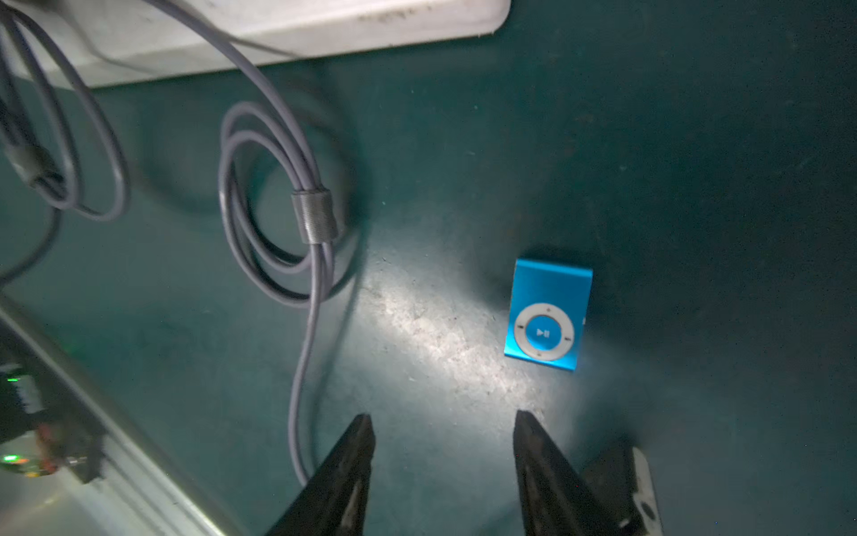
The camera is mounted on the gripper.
Input: Sideways, where's the white power strip at (123, 43) compared to the fingertips? (in cm) Reply in plain English.
Output: I'd say 16.2 centimetres left.
Input: in my own camera frame should I move up or down so I'm pointing straight at the white power strip at (123, 43)
Reply in plain English.
Output: Should be up.
